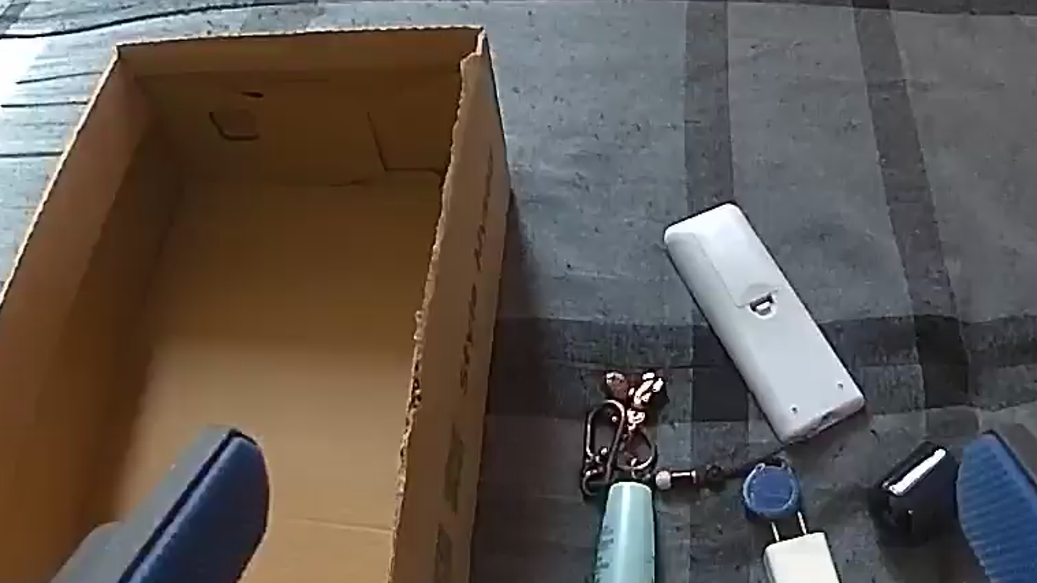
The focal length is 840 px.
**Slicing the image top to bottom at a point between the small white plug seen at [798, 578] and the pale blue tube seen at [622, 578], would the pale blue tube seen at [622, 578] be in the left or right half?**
Left

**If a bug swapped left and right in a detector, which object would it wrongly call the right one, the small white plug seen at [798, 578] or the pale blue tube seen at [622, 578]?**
The pale blue tube

